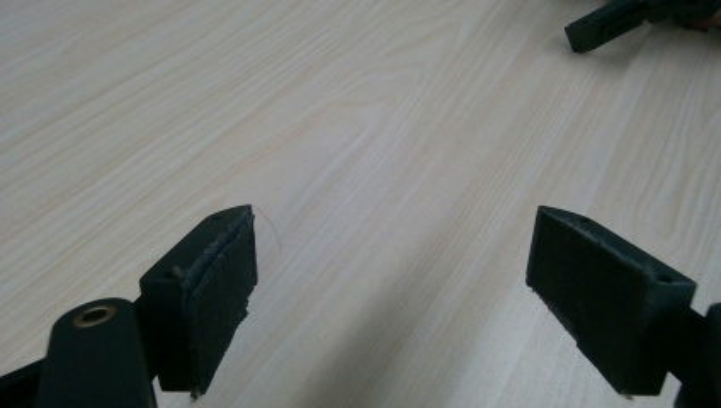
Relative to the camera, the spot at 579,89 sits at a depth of twenty-four centimetres.
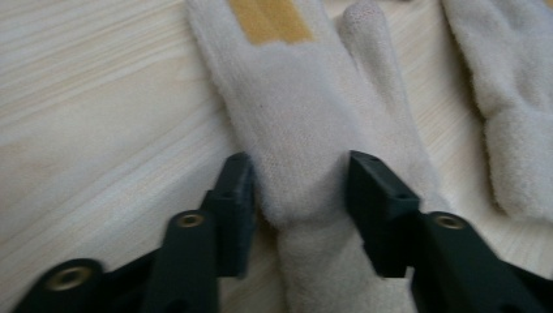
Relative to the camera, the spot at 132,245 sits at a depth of eleven centimetres.
